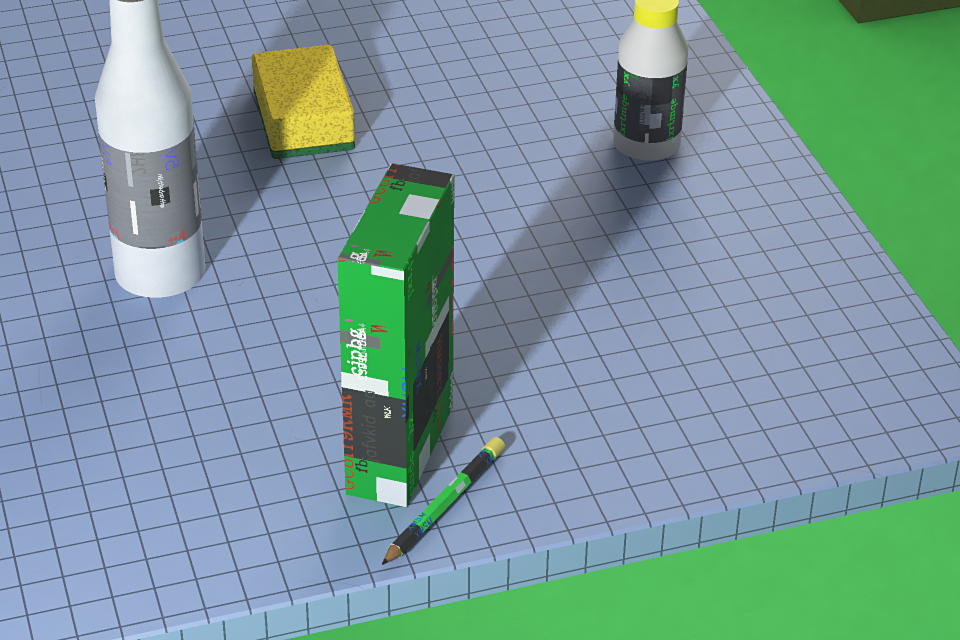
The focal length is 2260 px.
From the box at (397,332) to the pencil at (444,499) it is 13cm.
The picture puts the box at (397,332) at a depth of 124cm.
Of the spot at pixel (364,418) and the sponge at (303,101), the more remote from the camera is the sponge at (303,101).
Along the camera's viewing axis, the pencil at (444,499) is 132cm out.
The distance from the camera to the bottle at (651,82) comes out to 157cm.
